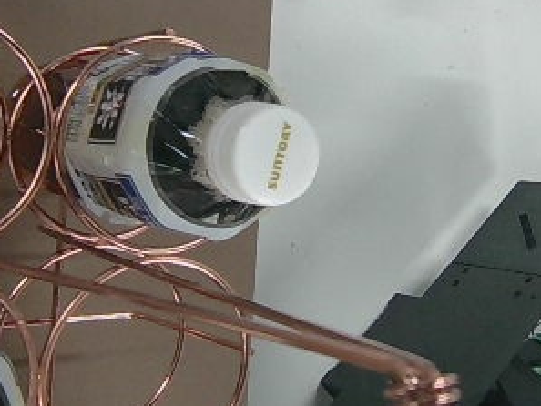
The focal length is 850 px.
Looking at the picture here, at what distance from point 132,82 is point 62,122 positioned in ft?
0.184

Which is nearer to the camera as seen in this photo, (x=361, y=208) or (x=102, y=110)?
(x=102, y=110)

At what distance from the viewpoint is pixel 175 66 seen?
321 mm

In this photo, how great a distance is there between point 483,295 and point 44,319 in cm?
33.1

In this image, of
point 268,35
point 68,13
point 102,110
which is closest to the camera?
point 102,110

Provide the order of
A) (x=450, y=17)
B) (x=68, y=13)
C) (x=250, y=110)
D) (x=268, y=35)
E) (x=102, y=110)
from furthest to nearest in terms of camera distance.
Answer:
1. (x=450, y=17)
2. (x=268, y=35)
3. (x=68, y=13)
4. (x=102, y=110)
5. (x=250, y=110)

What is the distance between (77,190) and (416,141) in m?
0.400

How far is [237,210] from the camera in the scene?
328 millimetres

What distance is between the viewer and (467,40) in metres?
0.748

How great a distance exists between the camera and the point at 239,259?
52.4cm

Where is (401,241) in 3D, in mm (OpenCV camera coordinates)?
(112, 33, 720)

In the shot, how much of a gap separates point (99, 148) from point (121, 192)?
0.019m

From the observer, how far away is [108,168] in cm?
33.8

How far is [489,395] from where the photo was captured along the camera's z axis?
58.7 cm

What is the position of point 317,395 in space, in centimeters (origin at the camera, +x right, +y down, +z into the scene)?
(3.8, 15.1, 68.3)

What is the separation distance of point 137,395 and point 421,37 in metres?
0.392

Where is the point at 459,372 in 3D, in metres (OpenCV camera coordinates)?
(0.132, 0.118, 0.590)

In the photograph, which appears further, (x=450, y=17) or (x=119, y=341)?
(x=450, y=17)

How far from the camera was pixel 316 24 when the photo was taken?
66.7cm

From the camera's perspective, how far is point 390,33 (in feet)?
2.311

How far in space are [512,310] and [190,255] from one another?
24.6 cm

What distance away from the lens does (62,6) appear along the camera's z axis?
1.529 feet

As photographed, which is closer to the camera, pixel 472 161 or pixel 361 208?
pixel 361 208
